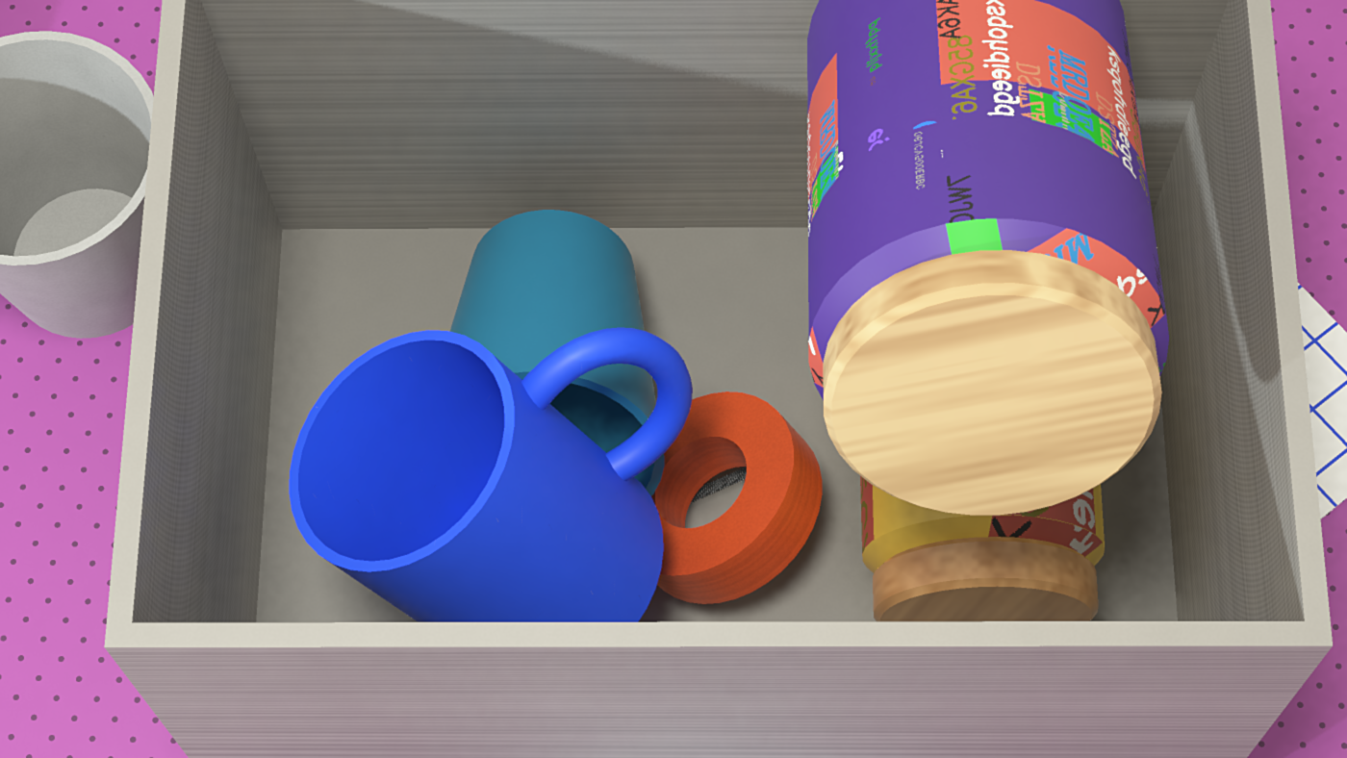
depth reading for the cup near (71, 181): 868 millimetres
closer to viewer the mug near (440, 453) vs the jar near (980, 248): The jar
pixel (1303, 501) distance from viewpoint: 648 millimetres
